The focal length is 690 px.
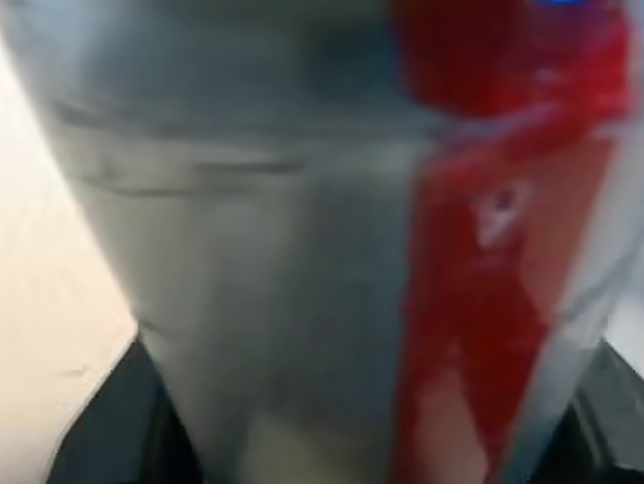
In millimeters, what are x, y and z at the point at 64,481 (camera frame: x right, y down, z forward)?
(-30, 28, 77)

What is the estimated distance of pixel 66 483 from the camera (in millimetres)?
77

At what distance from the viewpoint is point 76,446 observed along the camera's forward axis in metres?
0.082

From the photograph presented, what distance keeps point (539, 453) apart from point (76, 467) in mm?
61

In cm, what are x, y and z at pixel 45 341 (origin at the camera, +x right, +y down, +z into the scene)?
(-6.2, 2.2, 14.9)

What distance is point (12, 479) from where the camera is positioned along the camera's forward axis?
12.6 cm

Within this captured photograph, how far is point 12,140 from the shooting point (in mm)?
199

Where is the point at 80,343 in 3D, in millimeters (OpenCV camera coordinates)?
(-54, 22, 149)

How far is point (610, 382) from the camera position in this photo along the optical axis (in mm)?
92

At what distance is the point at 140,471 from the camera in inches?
3.10

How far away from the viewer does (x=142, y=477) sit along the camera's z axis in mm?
78

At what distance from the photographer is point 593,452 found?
8.2cm

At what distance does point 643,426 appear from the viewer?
0.084 m
